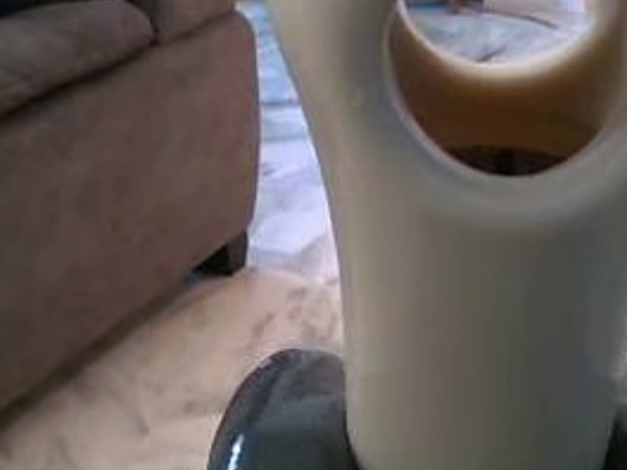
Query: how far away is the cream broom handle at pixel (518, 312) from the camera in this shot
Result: 0.062 meters
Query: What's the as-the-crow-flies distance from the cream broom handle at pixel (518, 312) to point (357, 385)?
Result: 0.015 meters
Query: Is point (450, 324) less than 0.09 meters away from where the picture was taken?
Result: yes
